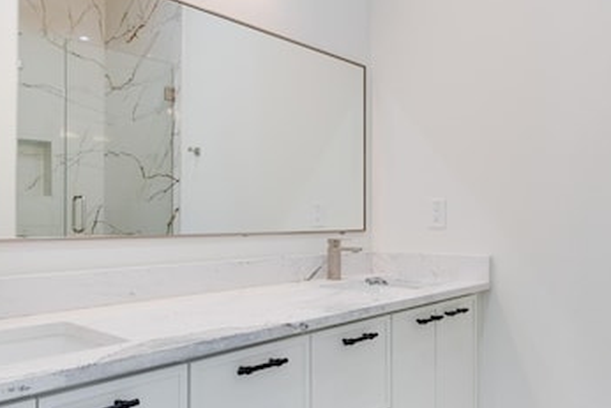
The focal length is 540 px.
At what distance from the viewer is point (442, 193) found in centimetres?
225

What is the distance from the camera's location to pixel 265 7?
207 centimetres

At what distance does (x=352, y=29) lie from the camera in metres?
2.44

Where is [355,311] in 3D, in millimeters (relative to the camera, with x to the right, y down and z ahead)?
(138, 300, 1490)

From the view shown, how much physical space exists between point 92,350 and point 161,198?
2.50ft

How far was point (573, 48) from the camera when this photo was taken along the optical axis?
6.40 feet

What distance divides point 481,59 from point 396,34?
44cm

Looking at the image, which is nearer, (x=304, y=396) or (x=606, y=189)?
(x=304, y=396)

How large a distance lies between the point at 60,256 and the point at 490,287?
5.08ft

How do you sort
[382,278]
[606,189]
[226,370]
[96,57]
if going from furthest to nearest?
[382,278] > [606,189] > [96,57] > [226,370]

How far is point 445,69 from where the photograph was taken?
89.1 inches

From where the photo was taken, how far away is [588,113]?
1905mm

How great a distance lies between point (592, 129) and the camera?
190 cm

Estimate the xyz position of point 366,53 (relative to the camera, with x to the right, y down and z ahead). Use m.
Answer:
(0.28, -0.69, 2.51)

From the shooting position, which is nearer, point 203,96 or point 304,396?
point 304,396

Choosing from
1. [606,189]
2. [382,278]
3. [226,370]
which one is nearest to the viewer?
[226,370]

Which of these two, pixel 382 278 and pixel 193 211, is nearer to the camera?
pixel 193 211

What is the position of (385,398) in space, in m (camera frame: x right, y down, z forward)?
(0.24, 0.59, 1.63)

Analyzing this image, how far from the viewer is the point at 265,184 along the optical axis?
6.80 feet

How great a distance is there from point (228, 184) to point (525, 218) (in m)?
1.11

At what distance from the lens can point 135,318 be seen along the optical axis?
1.34m

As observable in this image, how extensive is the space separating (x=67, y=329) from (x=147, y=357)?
14.5 inches

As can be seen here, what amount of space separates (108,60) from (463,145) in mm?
1376
